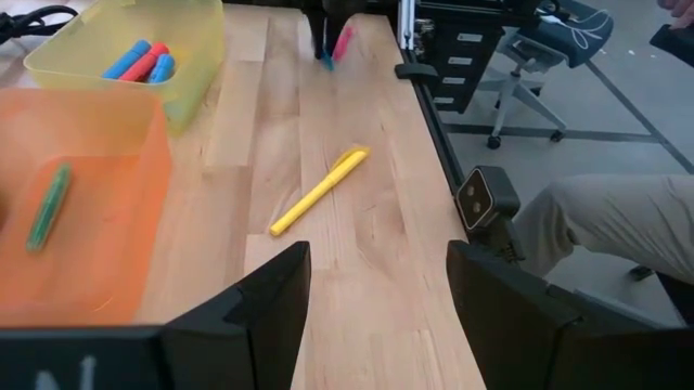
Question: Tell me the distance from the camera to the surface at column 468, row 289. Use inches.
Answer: 3.6

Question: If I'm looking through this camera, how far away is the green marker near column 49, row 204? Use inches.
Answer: 11.1

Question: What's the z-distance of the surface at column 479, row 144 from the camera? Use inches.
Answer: 67.1

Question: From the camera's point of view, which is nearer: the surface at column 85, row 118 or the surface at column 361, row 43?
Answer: surface at column 85, row 118

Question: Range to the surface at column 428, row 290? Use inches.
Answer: 11.1

